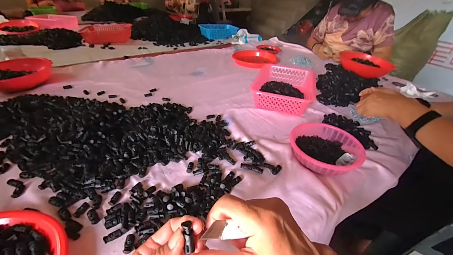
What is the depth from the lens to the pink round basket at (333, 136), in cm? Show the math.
Edge pixels: (289, 134), (364, 161)
Physical size parallel to the image plane ~ 20.9 cm
Size in pixels = sqrt((364 - 289)**2 + (161 - 134)**2) = 80 px
Focal length ~ 200 px
Depth = focal length * physical size / size in pixels = 200 * 20.9 / 80 = 52.2 cm
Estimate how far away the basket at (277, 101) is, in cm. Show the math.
Edge pixels: (249, 89), (316, 89)
Physical size parallel to the image plane ~ 26.3 cm
Size in pixels = 316 - 249 = 67 px
Depth = focal length * physical size / size in pixels = 200 * 26.3 / 67 = 78.5 cm
